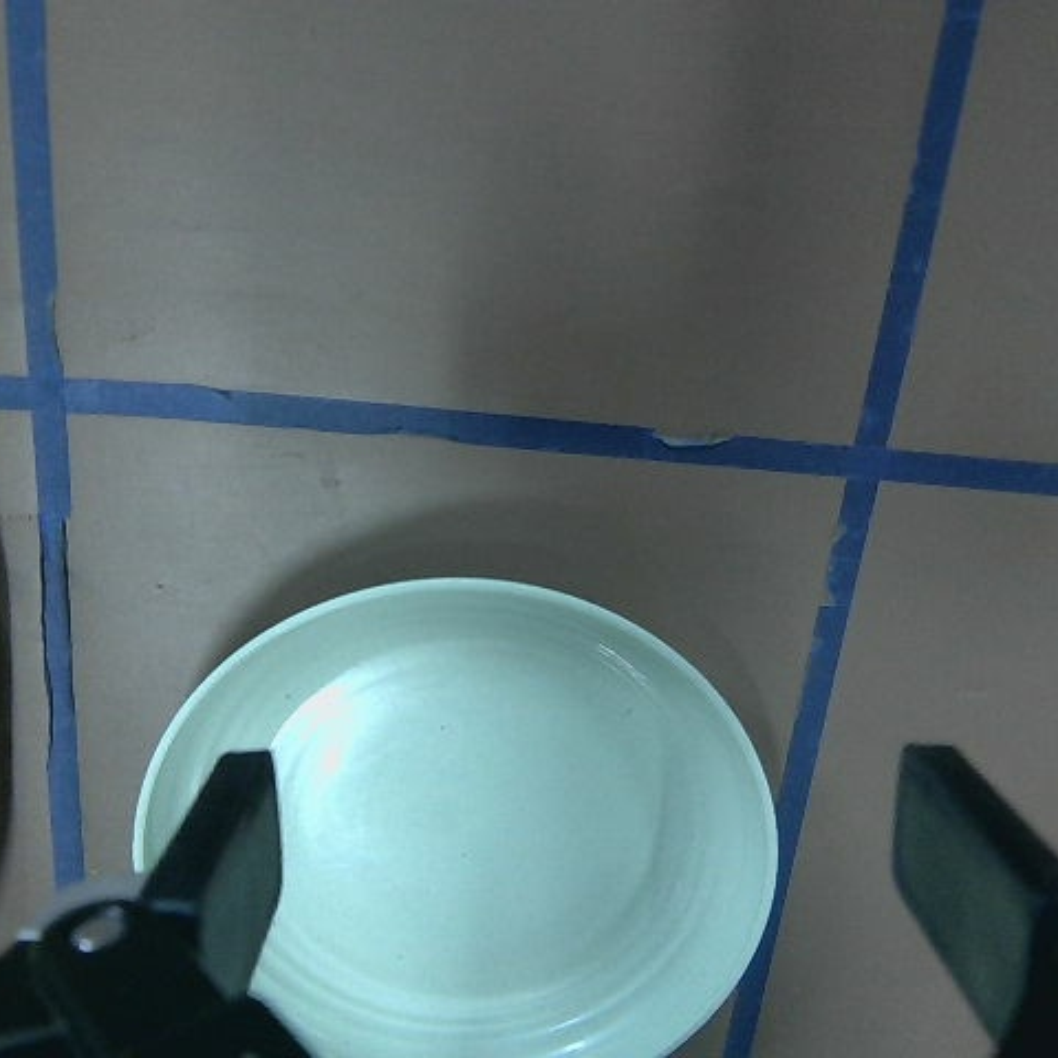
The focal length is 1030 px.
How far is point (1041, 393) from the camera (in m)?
0.296
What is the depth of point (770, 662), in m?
0.323
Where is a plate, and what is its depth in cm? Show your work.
Position in the image: (530, 838)
Edge pixels: (137, 818), (772, 818)
Span in pixels = 772 − 137 = 635 px
Actual span ≈ 19.1 cm
Distance = focal length × actual span / span in pixels = 1030 × 19.1 / 635 = 31.0 cm
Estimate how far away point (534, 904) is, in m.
0.343
